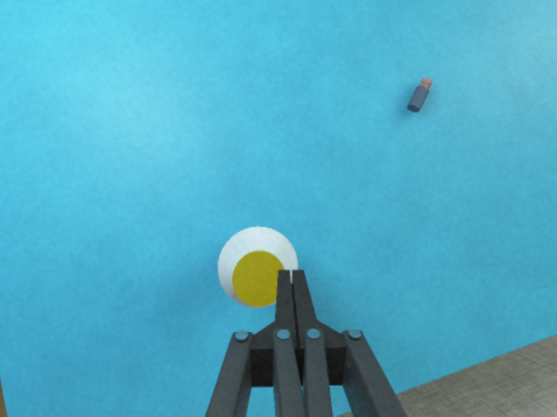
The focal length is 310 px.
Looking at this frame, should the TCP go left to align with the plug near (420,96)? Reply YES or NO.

NO

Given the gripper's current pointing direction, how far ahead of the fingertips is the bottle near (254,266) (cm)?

about 1.5 centimeters

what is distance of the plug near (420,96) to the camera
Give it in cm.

about 38.6 centimeters

